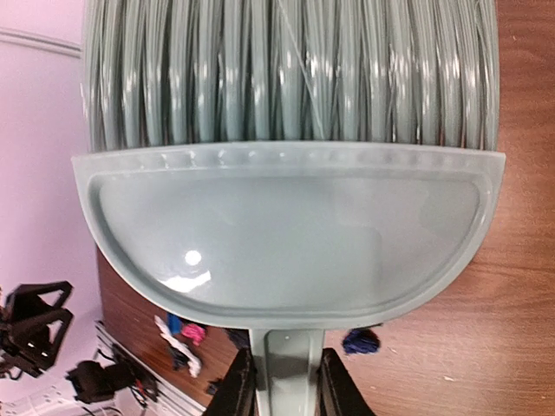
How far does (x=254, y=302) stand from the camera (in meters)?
0.077

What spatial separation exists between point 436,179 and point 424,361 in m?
0.236

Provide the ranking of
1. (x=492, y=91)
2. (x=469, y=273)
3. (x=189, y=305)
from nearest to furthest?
(x=492, y=91) → (x=189, y=305) → (x=469, y=273)

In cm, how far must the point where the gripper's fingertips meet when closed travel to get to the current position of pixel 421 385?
21.6

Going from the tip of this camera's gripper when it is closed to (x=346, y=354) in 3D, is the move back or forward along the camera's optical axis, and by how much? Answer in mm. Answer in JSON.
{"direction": "forward", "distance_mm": 174}

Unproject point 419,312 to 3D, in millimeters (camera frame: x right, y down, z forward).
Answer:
(121, 93, 228)

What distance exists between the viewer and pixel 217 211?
7.0 centimetres

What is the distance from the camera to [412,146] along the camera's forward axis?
2.45 inches

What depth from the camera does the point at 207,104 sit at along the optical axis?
0.068 metres

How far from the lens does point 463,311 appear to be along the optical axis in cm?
20.5

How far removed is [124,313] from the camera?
1.774 feet

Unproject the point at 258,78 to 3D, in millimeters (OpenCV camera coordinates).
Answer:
(-5, -30, 65)

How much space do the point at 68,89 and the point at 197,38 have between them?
2.539ft

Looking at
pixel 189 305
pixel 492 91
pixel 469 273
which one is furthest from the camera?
pixel 469 273

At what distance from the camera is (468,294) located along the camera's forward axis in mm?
204

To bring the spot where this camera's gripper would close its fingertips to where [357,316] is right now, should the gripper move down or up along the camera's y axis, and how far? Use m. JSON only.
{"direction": "up", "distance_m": 0.024}

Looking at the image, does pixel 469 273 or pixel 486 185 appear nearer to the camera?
pixel 486 185

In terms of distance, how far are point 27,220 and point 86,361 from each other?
0.341 meters

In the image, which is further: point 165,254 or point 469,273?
point 469,273

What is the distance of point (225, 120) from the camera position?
0.070m

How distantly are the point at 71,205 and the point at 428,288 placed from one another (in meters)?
0.755

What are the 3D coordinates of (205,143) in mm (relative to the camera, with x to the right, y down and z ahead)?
(-19, -15, 69)

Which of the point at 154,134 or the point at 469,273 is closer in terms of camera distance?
the point at 154,134

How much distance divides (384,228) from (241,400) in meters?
0.057

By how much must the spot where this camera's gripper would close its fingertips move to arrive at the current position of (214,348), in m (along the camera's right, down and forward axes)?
(-0.097, 0.147, 0.283)

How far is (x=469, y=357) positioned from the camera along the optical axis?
198mm

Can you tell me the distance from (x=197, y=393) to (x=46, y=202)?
53.7 cm
